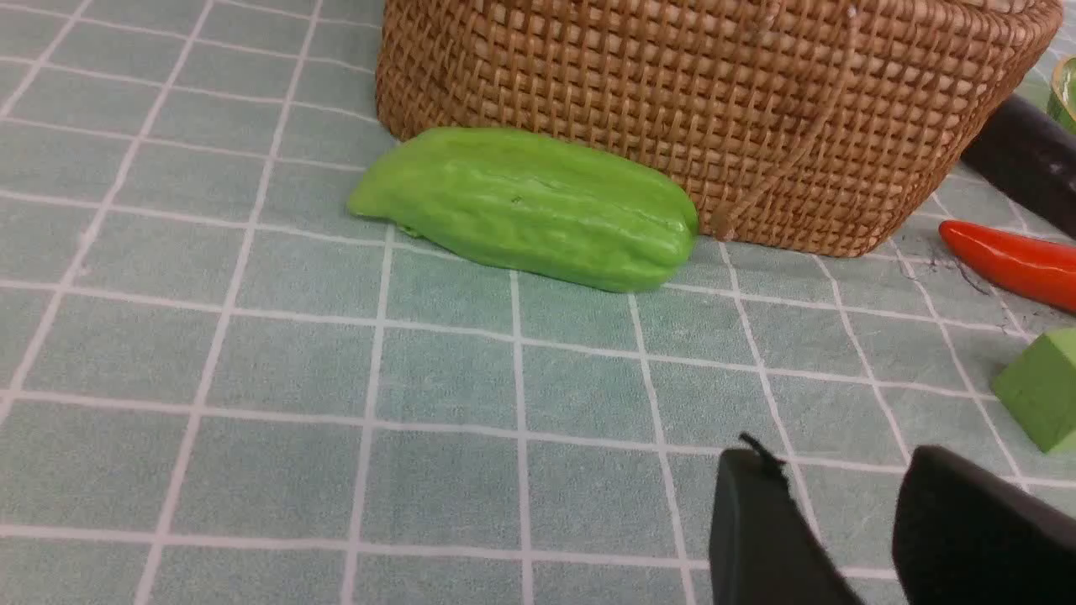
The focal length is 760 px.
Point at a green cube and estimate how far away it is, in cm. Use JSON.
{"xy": [1037, 391], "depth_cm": 29.8}
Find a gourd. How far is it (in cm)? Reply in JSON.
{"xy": [529, 207], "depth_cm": 26.6}
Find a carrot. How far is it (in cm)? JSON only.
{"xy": [1008, 260], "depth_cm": 35.9}
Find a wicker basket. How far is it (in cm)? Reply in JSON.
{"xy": [715, 101], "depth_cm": 28.8}
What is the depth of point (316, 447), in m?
0.22
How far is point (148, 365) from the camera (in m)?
0.22
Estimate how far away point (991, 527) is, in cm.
9.3
